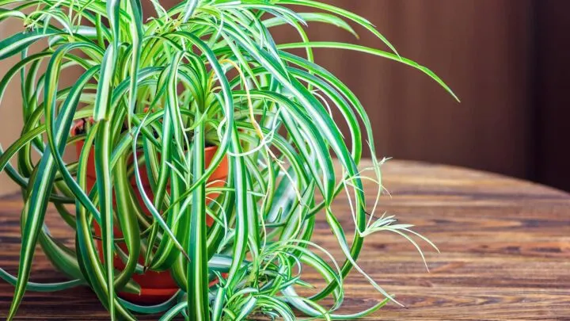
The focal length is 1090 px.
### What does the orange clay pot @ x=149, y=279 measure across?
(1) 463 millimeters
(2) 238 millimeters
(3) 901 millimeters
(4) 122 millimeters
4

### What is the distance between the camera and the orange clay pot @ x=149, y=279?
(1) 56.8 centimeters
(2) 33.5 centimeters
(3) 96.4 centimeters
3

